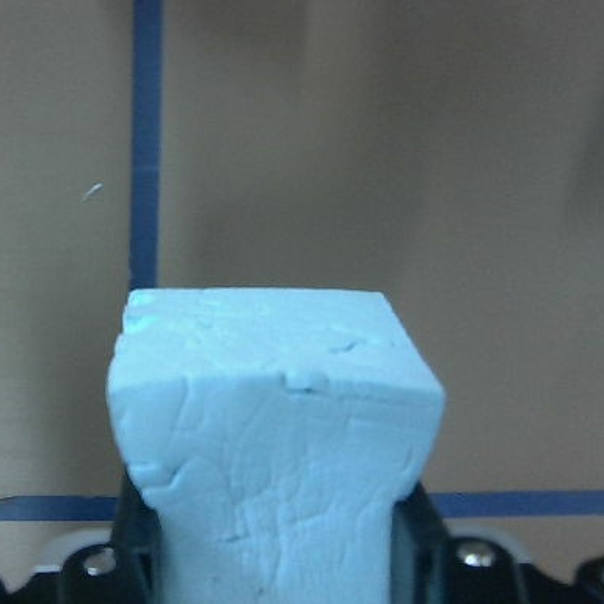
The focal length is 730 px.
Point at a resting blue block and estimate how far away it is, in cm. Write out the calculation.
Position in the image: (275, 414)
Edges: (120, 446), (430, 446)
Size in pixels = 430 - 120 = 310 px
True size: about 5.5 cm
Depth = focal length * true size / size in pixels = 730 * 5.5 / 310 = 13.0 cm
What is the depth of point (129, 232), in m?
0.260
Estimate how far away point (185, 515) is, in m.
0.129
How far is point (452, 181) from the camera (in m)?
0.263
